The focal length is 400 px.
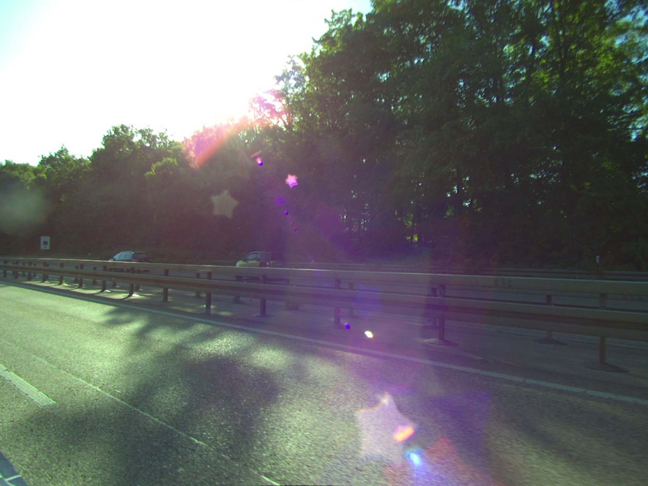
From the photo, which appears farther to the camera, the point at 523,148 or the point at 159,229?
the point at 159,229

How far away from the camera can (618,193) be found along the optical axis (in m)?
18.1

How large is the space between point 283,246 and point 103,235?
28.2 m

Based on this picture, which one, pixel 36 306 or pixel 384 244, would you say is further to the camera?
pixel 384 244

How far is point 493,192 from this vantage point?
69.8ft

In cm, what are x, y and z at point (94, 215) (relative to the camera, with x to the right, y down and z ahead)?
(-2756, -326, 4710)

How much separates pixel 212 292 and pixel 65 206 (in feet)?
177

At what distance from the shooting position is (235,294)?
880 cm

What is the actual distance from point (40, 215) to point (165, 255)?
1430 inches

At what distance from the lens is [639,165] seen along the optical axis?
2120cm

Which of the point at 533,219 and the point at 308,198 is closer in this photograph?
the point at 533,219

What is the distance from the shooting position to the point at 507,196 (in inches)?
844

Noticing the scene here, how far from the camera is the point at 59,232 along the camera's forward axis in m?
55.4

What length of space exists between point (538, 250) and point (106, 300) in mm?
19757

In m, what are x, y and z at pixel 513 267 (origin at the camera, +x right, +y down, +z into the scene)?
(8.64, 1.10, 19.01)

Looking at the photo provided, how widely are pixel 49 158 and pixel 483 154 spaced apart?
5972cm

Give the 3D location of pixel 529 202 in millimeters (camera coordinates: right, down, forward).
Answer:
(10206, -1967, 20760)

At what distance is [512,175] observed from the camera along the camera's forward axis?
865 inches

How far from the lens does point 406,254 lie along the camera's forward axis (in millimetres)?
24834

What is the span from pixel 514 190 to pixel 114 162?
57.3m

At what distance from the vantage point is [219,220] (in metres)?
31.5

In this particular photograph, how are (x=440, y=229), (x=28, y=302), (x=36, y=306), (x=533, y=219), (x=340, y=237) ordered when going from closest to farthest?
(x=36, y=306) < (x=28, y=302) < (x=533, y=219) < (x=440, y=229) < (x=340, y=237)

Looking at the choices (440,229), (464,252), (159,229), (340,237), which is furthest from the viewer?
(159,229)
